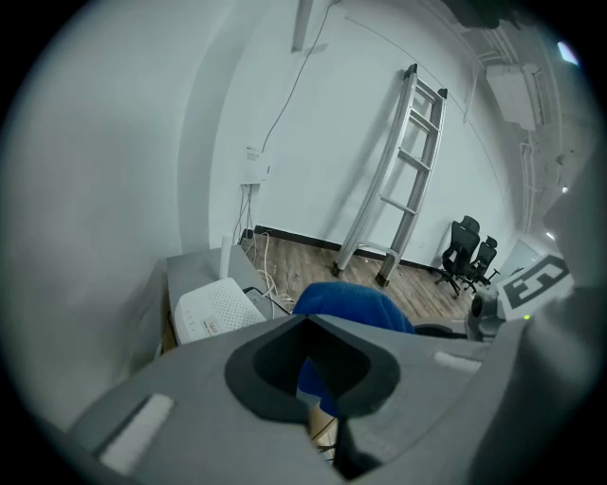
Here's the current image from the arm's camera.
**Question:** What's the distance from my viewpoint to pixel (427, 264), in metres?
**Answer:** 1.879 metres

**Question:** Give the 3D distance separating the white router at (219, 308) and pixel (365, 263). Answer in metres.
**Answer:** 1.459 metres

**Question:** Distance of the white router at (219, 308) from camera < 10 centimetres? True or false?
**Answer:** false

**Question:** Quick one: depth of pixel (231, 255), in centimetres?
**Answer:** 38.9 centimetres

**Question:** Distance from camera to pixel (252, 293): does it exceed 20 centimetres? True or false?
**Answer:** true

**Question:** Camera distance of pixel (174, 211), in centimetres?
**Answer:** 35.3 centimetres

